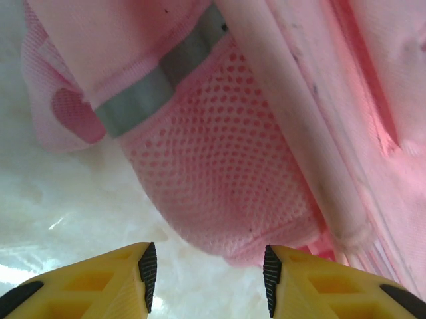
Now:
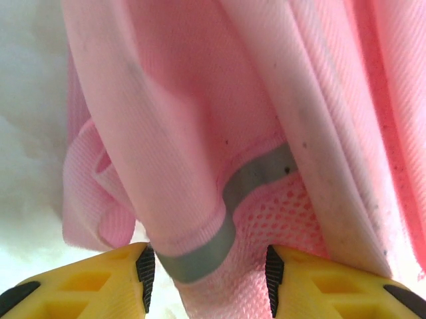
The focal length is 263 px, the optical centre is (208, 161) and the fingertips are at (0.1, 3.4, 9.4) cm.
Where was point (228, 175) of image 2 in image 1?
[170, 46]
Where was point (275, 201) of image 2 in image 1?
[221, 69]
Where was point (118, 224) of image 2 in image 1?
[78, 112]
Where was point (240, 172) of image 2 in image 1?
[184, 43]
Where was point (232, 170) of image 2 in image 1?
[175, 42]
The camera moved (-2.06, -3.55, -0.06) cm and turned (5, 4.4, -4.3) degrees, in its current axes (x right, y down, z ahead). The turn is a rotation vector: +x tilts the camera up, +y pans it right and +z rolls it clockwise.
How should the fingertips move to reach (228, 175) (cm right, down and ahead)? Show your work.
Same point in image 1: (170, 46)
Lens distortion: small
Corrected for the turn = (170, 46) rotated by (-5, -4.4, 4.3) degrees = (159, 68)
Parallax in y = 68 - 175 = -107 px
Pixels from centre = 68 - 161 = -93 px
Depth = (focal length * move down - pixels from centre * move ahead) / parallax = (263 * (-3.55) - (-93) * (-0.06)) / (-107) = (-933.65 - 5.58) / (-107) = -939.23 / (-107) = 8.8 cm
Right of the camera = (x - centre x) * depth / focal length = (228 - 208) * 8.8 / 263 = 0.7 cm
Down from the camera = (y - centre y) * depth / focal length = (175 - 161) * 8.8 / 263 = 0.5 cm
Offset = (right, down, depth) - fingertips = (0.7, 0.5, 8.8) - (0.1, 3.4, 9.4) = (0.6, -2.9, -0.6) cm
Is that point where the fingertips would close? no
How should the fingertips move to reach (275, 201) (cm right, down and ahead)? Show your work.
Same point in image 1: (221, 69)
Lens distortion: small
Corrected for the turn = (221, 69) rotated by (-5, -4.4, 4.3) degrees = (207, 95)
Parallax in y = 95 - 201 = -106 px
Pixels from centre = 95 - 161 = -66 px
Depth = (focal length * move down - pixels from centre * move ahead) / parallax = (263 * (-3.55) - (-66) * (-0.06)) / (-106) = (-933.65 - 3.96) / (-106) = -937.61 / (-106) = 8.8 cm
Right of the camera = (x - centre x) * depth / focal length = (275 - 208) * 8.8 / 263 = 2.2 cm
Down from the camera = (y - centre y) * depth / focal length = (201 - 161) * 8.8 / 263 = 1.3 cm
Offset = (right, down, depth) - fingertips = (2.2, 1.3, 8.8) - (0.1, 3.4, 9.4) = (2.1, -2.1, -0.6) cm
Is that point where the fingertips would close? no
